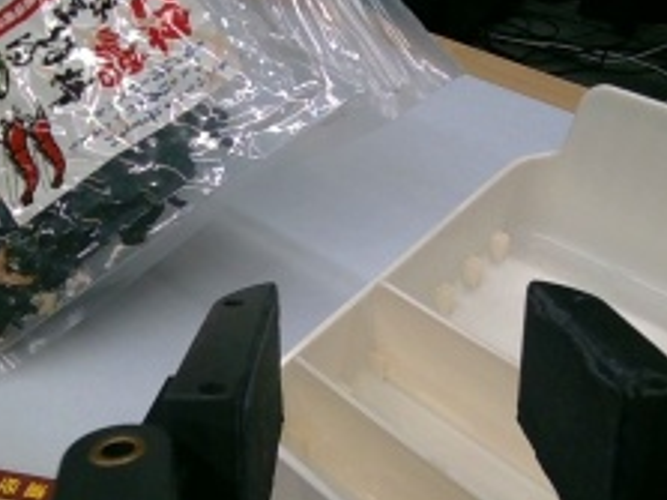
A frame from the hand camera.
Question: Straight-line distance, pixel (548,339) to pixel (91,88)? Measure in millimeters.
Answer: Approximately 258 millimeters.

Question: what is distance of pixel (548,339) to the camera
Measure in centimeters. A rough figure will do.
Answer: It's roughly 9 centimeters from the lens.

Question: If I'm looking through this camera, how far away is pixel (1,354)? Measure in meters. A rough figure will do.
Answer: It's 0.30 meters away.

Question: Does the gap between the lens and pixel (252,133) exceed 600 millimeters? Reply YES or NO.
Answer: NO.

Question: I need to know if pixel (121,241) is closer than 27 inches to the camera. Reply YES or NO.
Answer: YES.

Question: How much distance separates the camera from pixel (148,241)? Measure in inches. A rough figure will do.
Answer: Around 11 inches.

